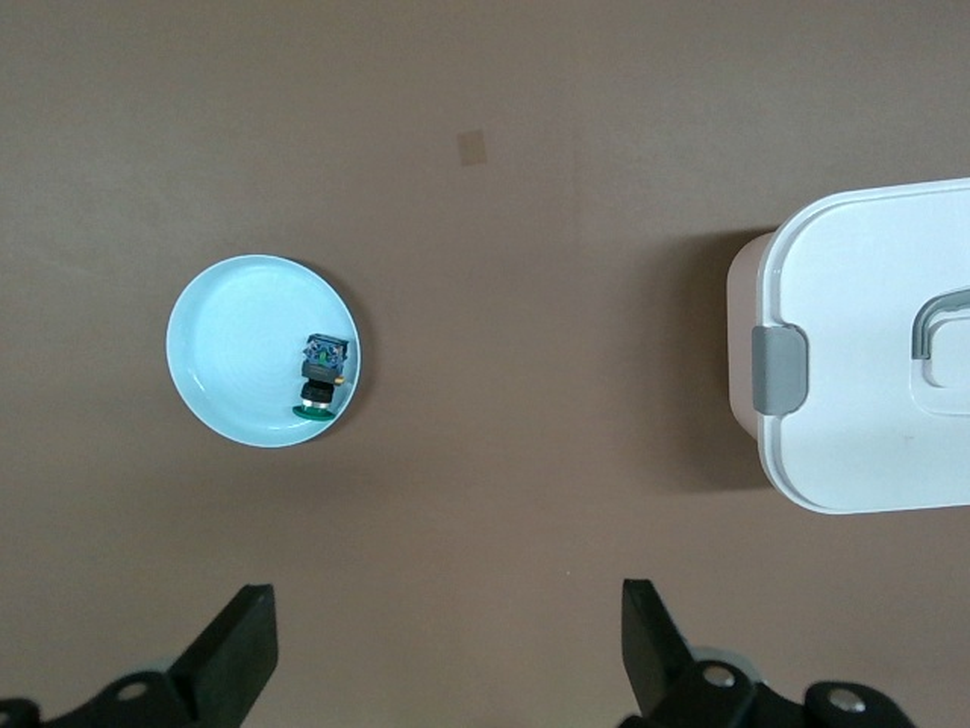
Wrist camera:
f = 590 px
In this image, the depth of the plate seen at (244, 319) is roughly 56.9 cm.
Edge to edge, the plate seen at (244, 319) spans 18.4 cm.
